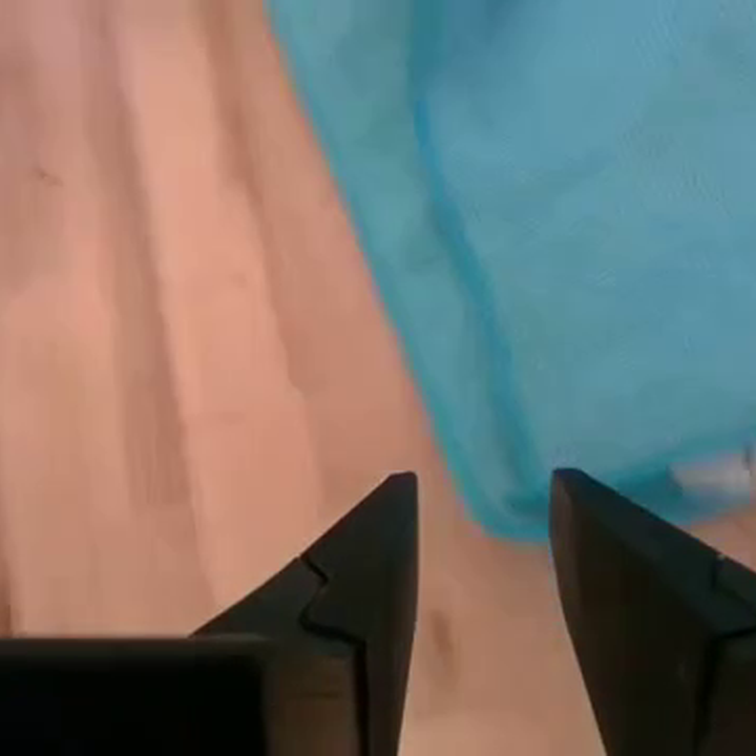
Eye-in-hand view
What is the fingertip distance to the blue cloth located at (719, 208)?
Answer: 4 inches
